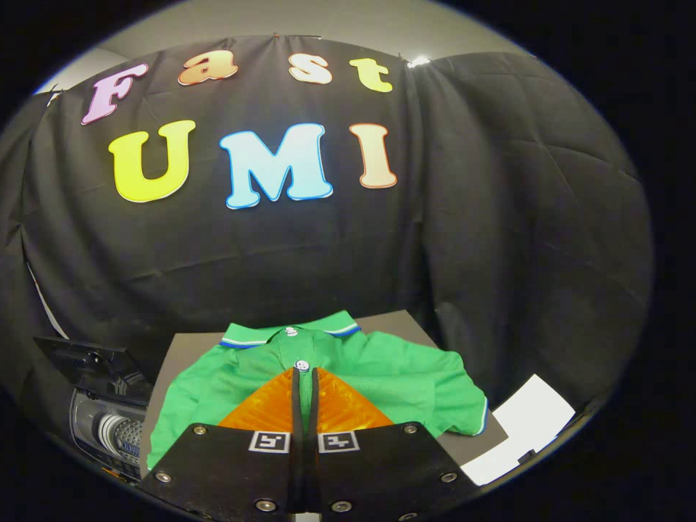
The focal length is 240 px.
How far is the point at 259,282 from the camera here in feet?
2.532

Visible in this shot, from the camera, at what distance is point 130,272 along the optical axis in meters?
0.540

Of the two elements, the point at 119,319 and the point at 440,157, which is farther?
the point at 440,157

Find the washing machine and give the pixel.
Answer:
[112, 428]

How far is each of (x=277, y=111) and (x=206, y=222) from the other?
494 mm

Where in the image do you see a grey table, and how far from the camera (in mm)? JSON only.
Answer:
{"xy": [399, 320], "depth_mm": 368}

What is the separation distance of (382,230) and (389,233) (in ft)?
0.122

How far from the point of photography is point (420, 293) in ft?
3.495

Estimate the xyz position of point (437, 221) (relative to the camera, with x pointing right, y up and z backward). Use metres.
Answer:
(0.357, 0.178, -0.883)

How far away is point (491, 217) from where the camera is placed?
2.432 feet

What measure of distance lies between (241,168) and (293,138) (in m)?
0.204

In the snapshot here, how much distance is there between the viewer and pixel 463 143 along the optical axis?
0.734 meters

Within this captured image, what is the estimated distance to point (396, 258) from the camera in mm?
972

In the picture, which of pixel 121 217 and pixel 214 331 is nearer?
pixel 121 217

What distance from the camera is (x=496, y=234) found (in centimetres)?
74.1

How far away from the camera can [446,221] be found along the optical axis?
0.859m

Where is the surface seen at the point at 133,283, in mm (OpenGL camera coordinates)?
(-710, -81, -553)

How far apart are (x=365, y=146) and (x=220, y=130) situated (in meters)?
0.506

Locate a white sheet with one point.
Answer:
(523, 428)

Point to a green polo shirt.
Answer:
[392, 377]

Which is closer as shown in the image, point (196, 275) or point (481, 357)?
point (196, 275)
